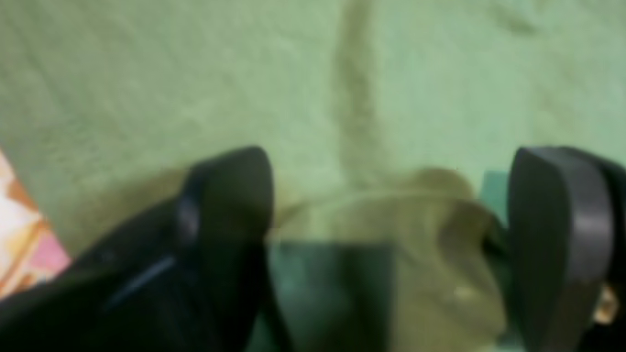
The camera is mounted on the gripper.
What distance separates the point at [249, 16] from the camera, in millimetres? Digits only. 141
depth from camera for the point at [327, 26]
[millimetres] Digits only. 141
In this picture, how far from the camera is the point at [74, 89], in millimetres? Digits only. 136
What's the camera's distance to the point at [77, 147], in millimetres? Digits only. 133
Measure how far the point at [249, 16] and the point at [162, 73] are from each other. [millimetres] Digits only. 27
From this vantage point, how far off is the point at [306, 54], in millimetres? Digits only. 140
